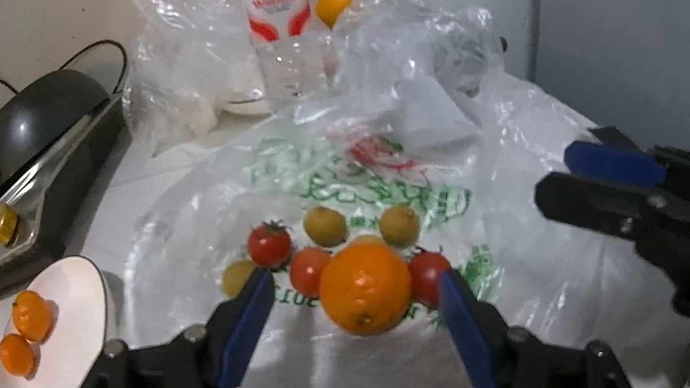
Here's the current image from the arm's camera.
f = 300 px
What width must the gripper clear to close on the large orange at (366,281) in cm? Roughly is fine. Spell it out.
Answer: four centimetres
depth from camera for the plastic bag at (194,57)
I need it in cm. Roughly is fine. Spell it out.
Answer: twenty-three centimetres
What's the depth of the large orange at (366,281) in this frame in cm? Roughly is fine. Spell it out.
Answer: thirteen centimetres
